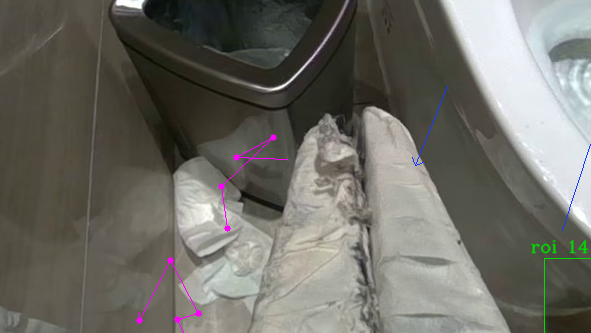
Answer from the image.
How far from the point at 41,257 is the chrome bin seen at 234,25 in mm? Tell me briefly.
Best guess: 403 millimetres.
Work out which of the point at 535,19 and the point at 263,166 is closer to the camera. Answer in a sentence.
That's the point at 535,19.
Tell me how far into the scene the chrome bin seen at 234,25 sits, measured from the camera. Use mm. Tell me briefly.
756 millimetres or so.
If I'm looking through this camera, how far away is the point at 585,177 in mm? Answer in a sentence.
That's 370 millimetres.
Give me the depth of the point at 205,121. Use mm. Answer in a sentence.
That's 693 millimetres.
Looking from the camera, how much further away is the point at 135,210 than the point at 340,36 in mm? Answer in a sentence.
The point at 135,210 is farther by 98 millimetres.
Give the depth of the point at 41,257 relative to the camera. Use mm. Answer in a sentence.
The camera is 463 millimetres from the point at 41,257.
